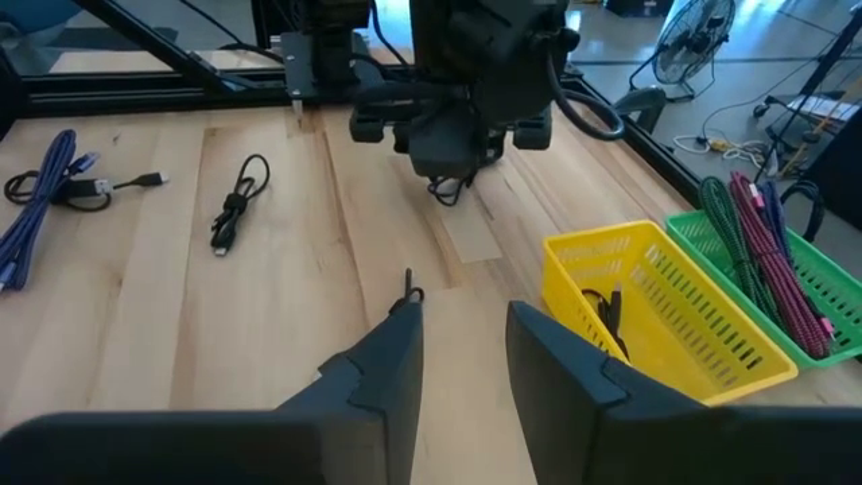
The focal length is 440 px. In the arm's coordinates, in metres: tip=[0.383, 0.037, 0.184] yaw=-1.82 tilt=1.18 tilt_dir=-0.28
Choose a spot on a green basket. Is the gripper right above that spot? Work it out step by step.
Green basket: pixel (830, 284)
Going straight down, the gripper lands: below the picture
Offset right in the picture: about 0.337 m
Offset up in the picture: about 0.173 m
Picture right, in the arm's axes = (cos(yaw), sin(yaw)) = (cos(-1.82), sin(-1.82)) = (-0.247, -0.969)
Picture up, in the arm's axes = (-sin(yaw), cos(yaw)) = (0.969, -0.247)
Move = offset right * picture right + offset up * picture up = 0.337 * (-0.247, -0.969) + 0.173 * (0.969, -0.247) = (0.084, -0.369) m
New position = tip + move = (0.383, 0.037) + (0.084, -0.369) = (0.467, -0.332) m
Distance to move = sqrt(0.084^2 + (-0.369)^2) = 0.378 m
Lined up (within 0.02 m)? 0.378 >= 0.02, so no
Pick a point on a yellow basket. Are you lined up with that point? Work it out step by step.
Yellow basket: pixel (698, 348)
Going straight down, the gripper lands: below the picture
Offset right in the picture: about 0.216 m
Offset up in the picture: about 0.125 m
Picture right, in the arm's axes = (cos(yaw), sin(yaw)) = (cos(-1.82), sin(-1.82)) = (-0.247, -0.969)
Picture up, in the arm's axes = (-sin(yaw), cos(yaw)) = (0.969, -0.247)
Move = offset right * picture right + offset up * picture up = 0.216 * (-0.247, -0.969) + 0.125 * (0.969, -0.247) = (0.068, -0.240) m
New position = tip + move = (0.383, 0.037) + (0.068, -0.240) = (0.451, -0.203) m
Distance to move = sqrt(0.068^2 + (-0.240)^2) = 0.249 m
Lined up (within 0.02 m)? 0.249 >= 0.02, so no
